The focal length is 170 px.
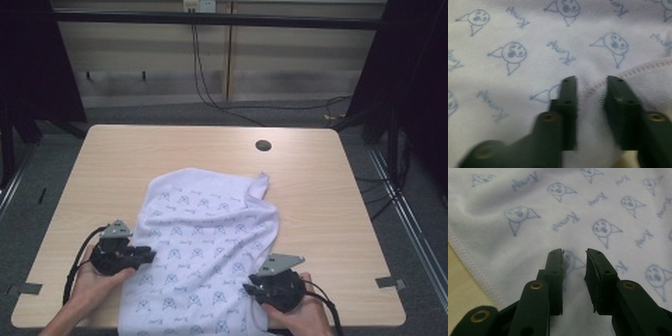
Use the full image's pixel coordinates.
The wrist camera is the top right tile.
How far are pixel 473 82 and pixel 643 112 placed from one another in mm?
122

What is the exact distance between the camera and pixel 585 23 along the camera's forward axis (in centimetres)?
16.4

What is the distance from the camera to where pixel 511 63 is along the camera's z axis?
147mm

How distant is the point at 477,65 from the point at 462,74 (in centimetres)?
1.4

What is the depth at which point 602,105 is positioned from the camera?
105 millimetres

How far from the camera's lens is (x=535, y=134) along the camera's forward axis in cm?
6.3

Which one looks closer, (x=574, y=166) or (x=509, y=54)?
(x=574, y=166)

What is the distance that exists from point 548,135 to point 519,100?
0.220 feet

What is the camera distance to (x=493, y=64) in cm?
15.0

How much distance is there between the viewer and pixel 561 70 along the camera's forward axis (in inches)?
5.42

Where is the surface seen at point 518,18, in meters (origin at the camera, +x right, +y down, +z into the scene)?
(-0.040, -0.065, 0.172)

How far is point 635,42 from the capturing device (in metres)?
0.14

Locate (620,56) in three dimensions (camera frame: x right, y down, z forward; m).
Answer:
(0.051, -0.023, 0.137)

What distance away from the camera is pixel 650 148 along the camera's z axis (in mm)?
60

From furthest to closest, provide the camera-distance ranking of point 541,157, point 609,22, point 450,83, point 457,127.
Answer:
point 609,22 → point 450,83 → point 457,127 → point 541,157

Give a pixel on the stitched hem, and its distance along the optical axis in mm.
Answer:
[662, 64], 108 mm

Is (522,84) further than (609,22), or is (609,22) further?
(609,22)

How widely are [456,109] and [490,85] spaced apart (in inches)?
1.06
